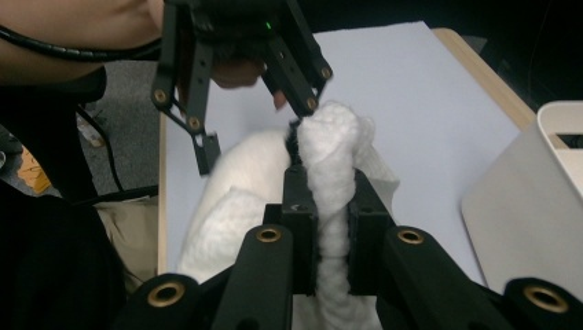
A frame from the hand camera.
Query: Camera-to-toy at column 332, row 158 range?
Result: Roughly 0.085 m
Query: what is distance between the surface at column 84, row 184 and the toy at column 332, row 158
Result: Roughly 0.626 m
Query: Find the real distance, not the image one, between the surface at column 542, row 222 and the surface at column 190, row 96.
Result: Roughly 0.278 m
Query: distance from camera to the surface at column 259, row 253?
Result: Roughly 0.064 m
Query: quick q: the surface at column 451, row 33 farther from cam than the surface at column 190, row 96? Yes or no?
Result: Yes
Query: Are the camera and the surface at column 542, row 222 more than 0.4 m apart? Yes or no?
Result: No
